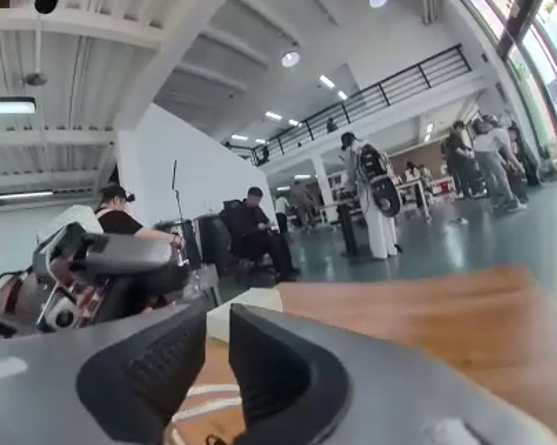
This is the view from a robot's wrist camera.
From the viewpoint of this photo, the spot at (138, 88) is 1545 millimeters away.
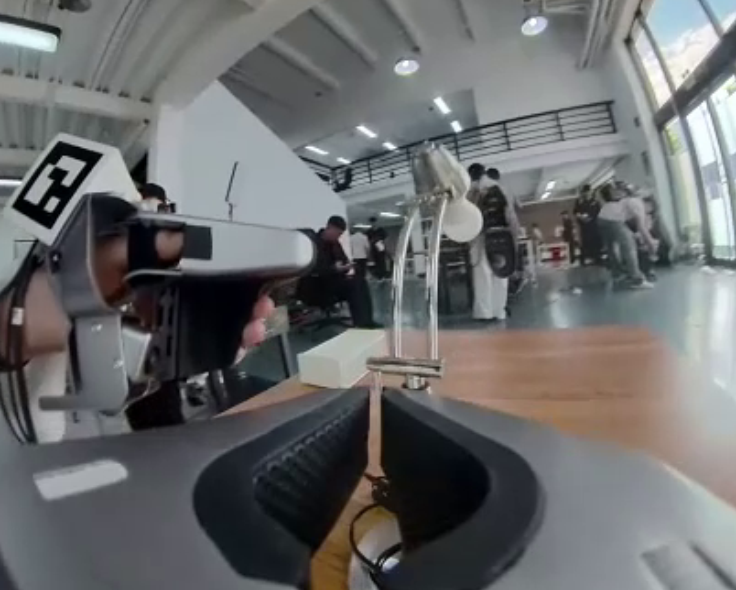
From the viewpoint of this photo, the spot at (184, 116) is 2063 millimeters away.
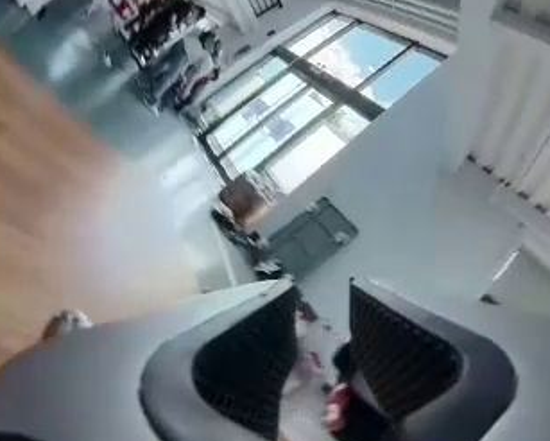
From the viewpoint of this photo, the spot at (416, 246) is 2720 millimeters away.
